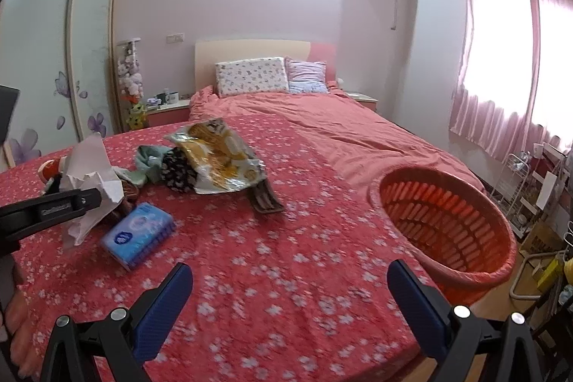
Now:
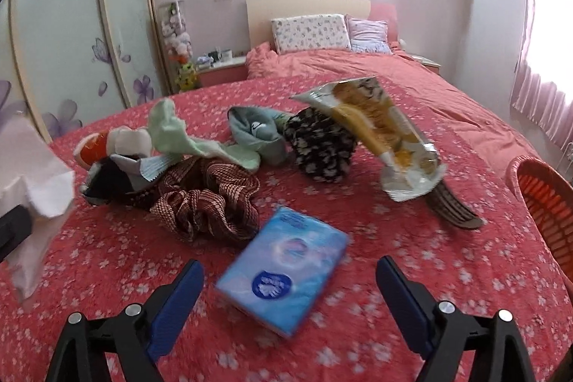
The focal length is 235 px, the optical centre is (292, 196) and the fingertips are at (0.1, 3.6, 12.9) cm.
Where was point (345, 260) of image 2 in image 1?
[174, 234]
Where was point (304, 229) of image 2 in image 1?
[148, 212]
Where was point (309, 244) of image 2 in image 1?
[148, 219]
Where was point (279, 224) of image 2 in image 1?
[138, 210]
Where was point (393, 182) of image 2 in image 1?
[203, 183]
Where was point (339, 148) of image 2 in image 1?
[187, 168]
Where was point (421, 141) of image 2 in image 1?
[248, 158]
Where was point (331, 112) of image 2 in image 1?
[178, 145]
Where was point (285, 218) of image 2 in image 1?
[142, 207]
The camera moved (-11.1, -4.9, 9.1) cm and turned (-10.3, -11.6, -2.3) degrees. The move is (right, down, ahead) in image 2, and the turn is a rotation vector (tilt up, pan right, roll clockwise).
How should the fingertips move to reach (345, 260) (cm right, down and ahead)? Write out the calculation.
In image 1: (174, 234)
Lens distortion: too large to triangulate
Estimated depth: about 15.0 cm
Right of the camera: about 3.5 cm
Down from the camera: about 4.2 cm
Offset = (right, down, depth) - fingertips = (3.5, 4.2, 15.0) - (0.1, 3.6, 12.9) = (3.4, 0.6, 2.1) cm
Between the fingers? no
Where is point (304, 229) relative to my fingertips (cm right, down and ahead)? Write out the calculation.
In image 1: (148, 212)
Lens distortion: too large to triangulate
Estimated depth: about 15.2 cm
Right of the camera = (x - centre x) * depth / focal length = (304 - 292) * 15.2 / 235 = 0.8 cm
Down from the camera = (y - centre y) * depth / focal length = (229 - 196) * 15.2 / 235 = 2.1 cm
Offset = (right, down, depth) - fingertips = (0.8, 2.1, 15.2) - (0.1, 3.6, 12.9) = (0.7, -1.5, 2.3) cm
Between the fingers? no
